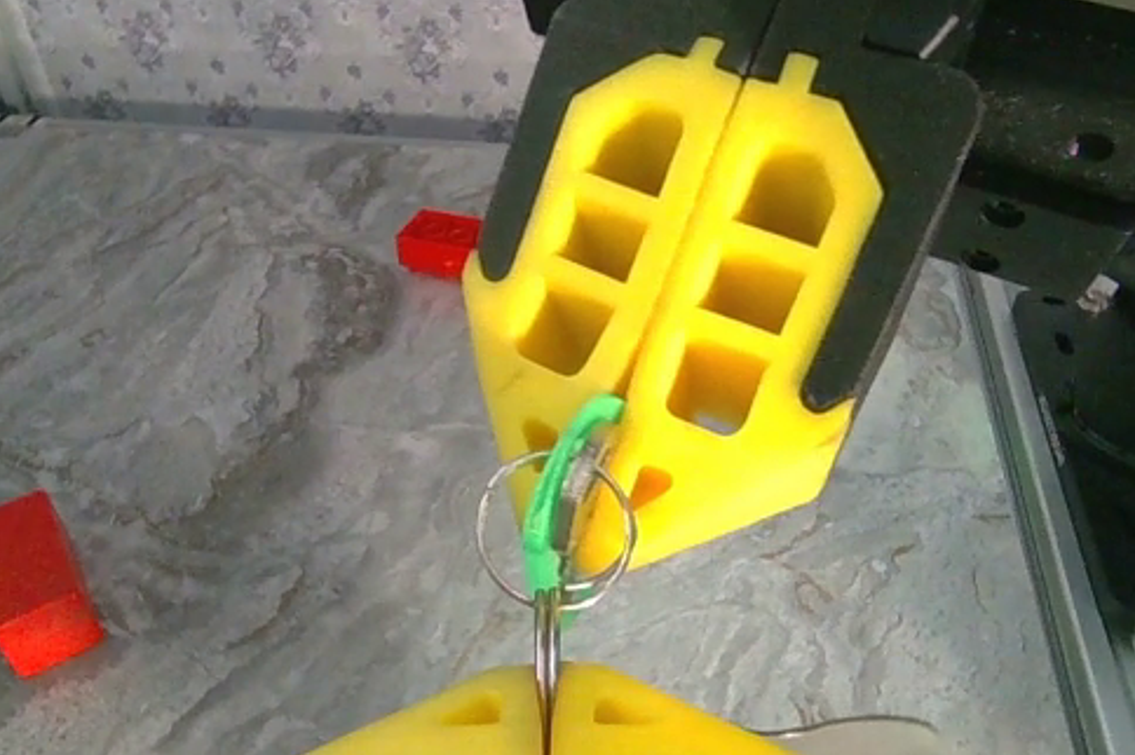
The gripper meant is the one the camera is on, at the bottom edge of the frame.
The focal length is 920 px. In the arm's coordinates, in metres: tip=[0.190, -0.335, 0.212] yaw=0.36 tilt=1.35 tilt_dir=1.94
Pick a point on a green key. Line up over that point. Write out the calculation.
Green key: at (575, 484)
Going straight down, the gripper lands: below the image
Offset right in the image ≈ 0.005 m
Offset up in the image ≈ 0.027 m
Image right, in the arm's axes = (cos(yaw), sin(yaw)) = (cos(0.36), sin(0.36)) = (0.936, 0.352)
Image up, in the arm's axes = (-sin(yaw), cos(yaw)) = (-0.352, 0.936)
Move = offset right * image right + offset up * image up = 0.005 * (0.936, 0.352) + 0.027 * (-0.352, 0.936) = (-0.005, 0.027) m
New position = tip + move = (0.190, -0.335) + (-0.005, 0.027) = (0.185, -0.308) m
Distance to move = sqrt((-0.005)^2 + 0.027^2) = 0.027 m
Lined up to begin with (within 0.02 m)? 0.027 >= 0.02, so no
